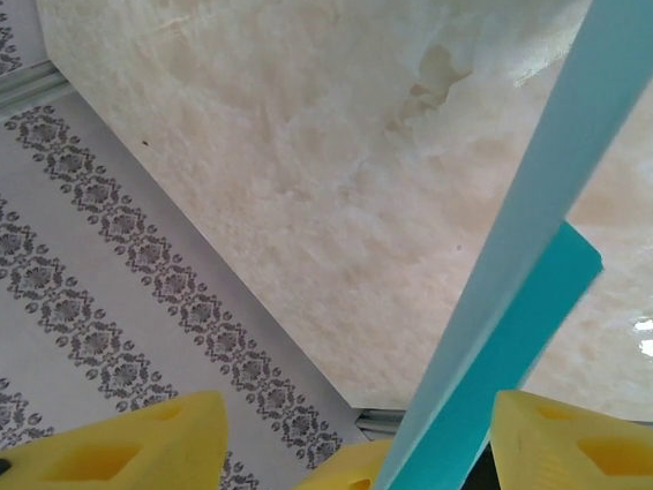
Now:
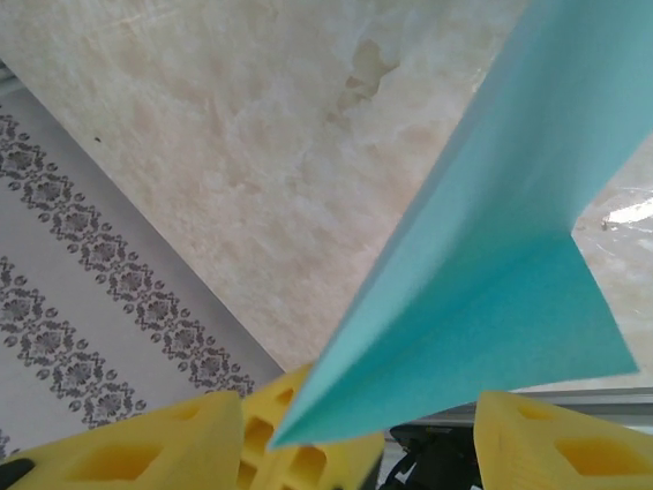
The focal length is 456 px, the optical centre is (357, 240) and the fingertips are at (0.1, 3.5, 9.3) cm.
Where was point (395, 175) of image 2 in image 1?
[460, 189]
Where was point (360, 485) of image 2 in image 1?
out of view
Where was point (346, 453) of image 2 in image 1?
out of view
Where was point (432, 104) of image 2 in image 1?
[507, 114]
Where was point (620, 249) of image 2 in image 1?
out of view
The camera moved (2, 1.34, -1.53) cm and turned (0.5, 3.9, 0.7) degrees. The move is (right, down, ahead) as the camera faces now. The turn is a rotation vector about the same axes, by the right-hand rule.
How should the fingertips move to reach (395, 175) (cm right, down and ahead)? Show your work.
In image 1: (460, 189)
Lens distortion: small
Corrected for the turn = (460, 189) rotated by (-0.5, -3.9, -0.7) degrees = (427, 193)
Parallax in x = 427 - 395 = 32 px
Pixels from centre = 427 - 357 = 70 px
Depth = (focal length * move right - pixels from centre * move ahead) / parallax = (456 * 2 - 70 * (-1.53)) / 32 = (912 - (-107.1)) / 32 = 1019.1 / 32 = 31.8 cm
Right of the camera = (x - centre x) * depth / focal length = (395 - 357) * 31.8 / 456 = 2.7 cm
Down from the camera = (y - centre y) * depth / focal length = (175 - 240) * 31.8 / 456 = -4.5 cm
Offset = (right, down, depth) - fingertips = (2.7, -4.5, 31.8) - (0.1, 3.5, 9.3) = (2.6, -8.0, 22.5) cm
Is that point where the fingertips would close? no
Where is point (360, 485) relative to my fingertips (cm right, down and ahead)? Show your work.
In image 1: out of view, so can't triangulate
Depth by eye: about 13.7 cm
Right of the camera = (x - centre x) * depth / focal length = (360 - 357) * 13.7 / 456 = 0.1 cm
Down from the camera = (y - centre y) * depth / focal length = (485 - 240) * 13.7 / 456 = 7.4 cm
Offset = (right, down, depth) - fingertips = (0.1, 7.4, 13.7) - (0.1, 3.5, 9.3) = (0.0, 3.9, 4.4) cm
Is that point where the fingertips would close? no
